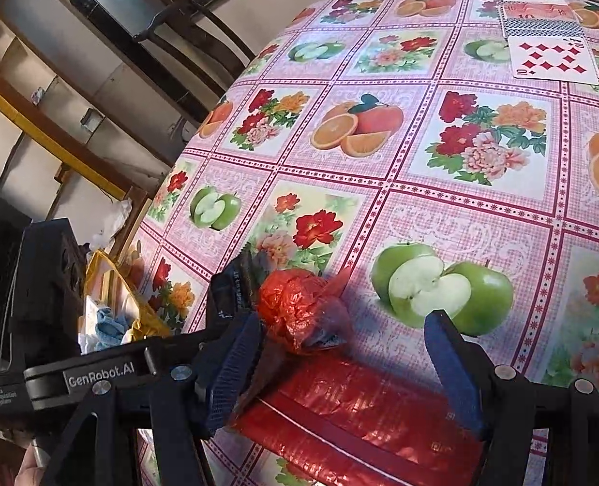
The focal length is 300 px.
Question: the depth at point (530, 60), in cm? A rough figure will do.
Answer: 17 cm

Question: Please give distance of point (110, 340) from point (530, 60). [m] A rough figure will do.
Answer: 0.51 m

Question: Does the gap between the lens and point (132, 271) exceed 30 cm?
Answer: Yes

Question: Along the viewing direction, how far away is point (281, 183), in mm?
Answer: 276 mm

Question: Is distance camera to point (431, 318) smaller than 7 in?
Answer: Yes

